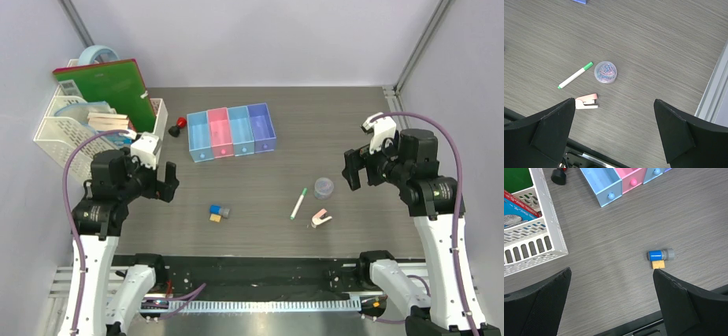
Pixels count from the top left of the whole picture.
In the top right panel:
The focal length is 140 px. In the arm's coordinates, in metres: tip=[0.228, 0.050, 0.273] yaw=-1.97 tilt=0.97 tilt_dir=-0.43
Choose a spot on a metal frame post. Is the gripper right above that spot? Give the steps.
Metal frame post: pixel (715, 87)
Spot straight below the gripper: (611, 97)
Error right in the image ≈ 0.335 m
Error up in the image ≈ 0.035 m
Image right, in the arm's axes = (cos(yaw), sin(yaw)) = (cos(-1.97), sin(-1.97)) = (-0.389, -0.921)
Image up, in the arm's axes = (-sin(yaw), cos(yaw)) = (0.921, -0.389)
Move = error right × image right + error up × image up = 0.335 × (-0.389, -0.921) + 0.035 × (0.921, -0.389) = (-0.098, -0.322) m
Target = tip + move = (0.228, 0.050) + (-0.098, -0.322) = (0.130, -0.272) m
Distance to move = √((-0.098)² + (-0.322)²) = 0.337 m
Lined up (within 0.02 m)? 0.337 ≥ 0.02, so no
